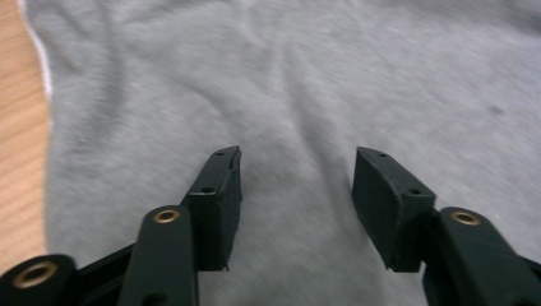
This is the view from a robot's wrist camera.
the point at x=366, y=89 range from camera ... 13.6 centimeters
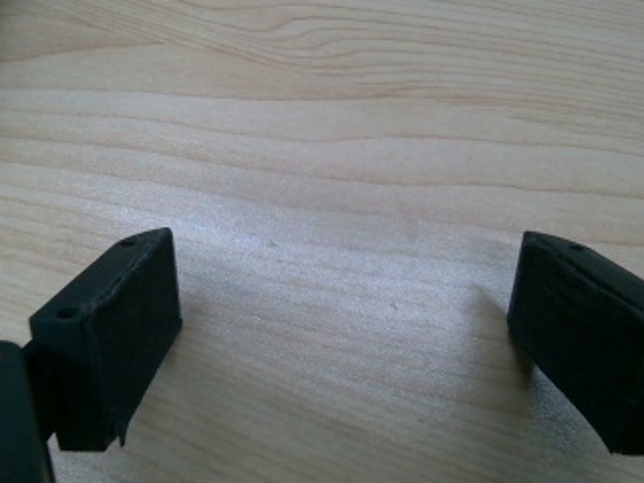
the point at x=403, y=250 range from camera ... 11.2 centimeters
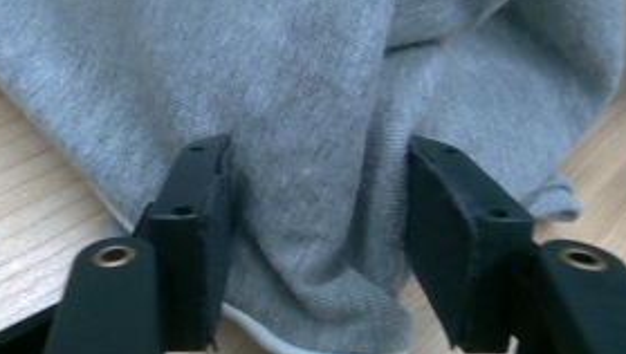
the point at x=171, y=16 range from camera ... 10.7 centimeters
